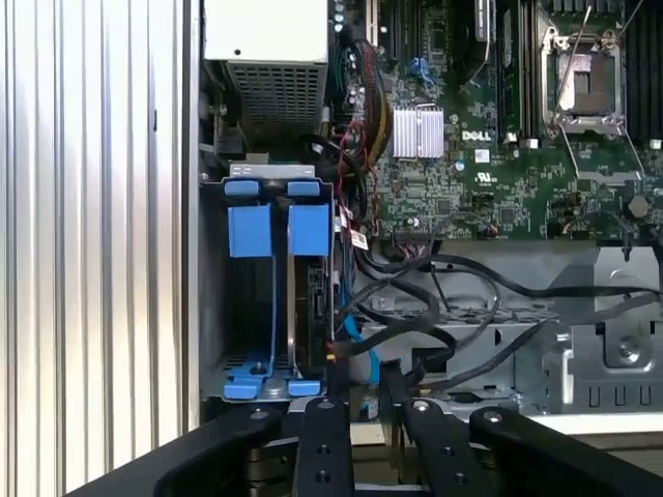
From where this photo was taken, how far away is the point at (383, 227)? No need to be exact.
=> 36 cm
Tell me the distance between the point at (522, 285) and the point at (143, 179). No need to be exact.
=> 35 cm
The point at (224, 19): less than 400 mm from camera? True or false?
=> True
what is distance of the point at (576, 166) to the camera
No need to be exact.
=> 34 cm
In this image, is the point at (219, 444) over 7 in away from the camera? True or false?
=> False
